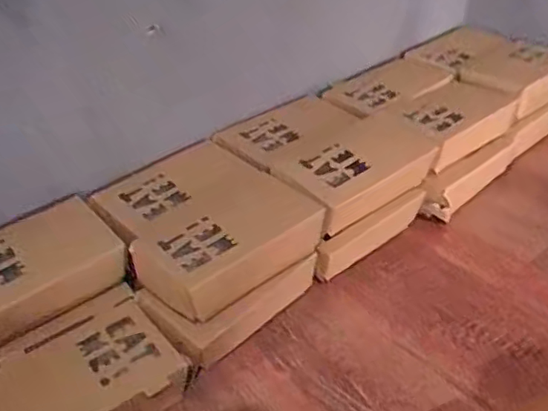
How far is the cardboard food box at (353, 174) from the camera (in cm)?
59.8
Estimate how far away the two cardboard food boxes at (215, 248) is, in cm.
55.3
